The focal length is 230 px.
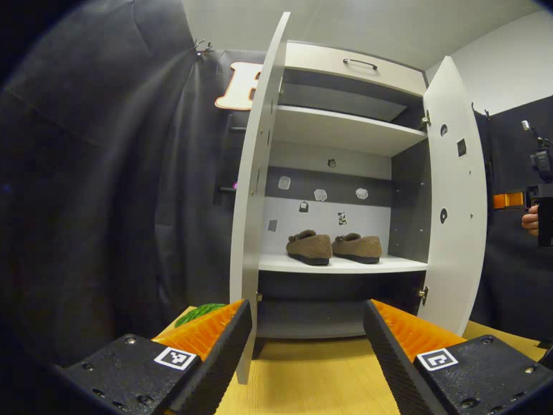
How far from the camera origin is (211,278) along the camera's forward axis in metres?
0.820

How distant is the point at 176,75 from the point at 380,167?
92.9cm

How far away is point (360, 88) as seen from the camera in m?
0.580

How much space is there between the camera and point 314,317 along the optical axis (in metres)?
0.597

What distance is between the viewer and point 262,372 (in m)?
0.398

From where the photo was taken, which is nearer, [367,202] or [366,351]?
[366,351]

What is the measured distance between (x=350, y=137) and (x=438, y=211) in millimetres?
373

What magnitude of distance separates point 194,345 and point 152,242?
74.3cm

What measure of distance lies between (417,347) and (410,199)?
0.665 metres

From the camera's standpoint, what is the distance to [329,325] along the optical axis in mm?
544

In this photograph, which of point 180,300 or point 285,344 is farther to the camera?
point 180,300

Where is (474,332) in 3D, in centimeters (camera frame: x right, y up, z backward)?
(67.2, -52.4, -44.8)

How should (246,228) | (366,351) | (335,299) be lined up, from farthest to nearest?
1. (335,299)
2. (366,351)
3. (246,228)

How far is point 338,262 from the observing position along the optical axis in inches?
22.71

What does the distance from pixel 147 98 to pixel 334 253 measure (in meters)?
0.852

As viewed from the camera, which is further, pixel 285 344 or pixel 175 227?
pixel 175 227

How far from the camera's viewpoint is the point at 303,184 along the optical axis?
0.777 meters

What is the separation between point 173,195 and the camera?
780 millimetres

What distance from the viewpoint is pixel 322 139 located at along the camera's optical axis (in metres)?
0.716

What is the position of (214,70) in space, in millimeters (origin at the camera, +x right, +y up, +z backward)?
(-315, 715, -854)

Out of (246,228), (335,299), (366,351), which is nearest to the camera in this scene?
(246,228)

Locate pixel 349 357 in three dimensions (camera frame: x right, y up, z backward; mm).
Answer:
(176, -461, -462)

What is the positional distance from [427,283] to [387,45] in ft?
7.034
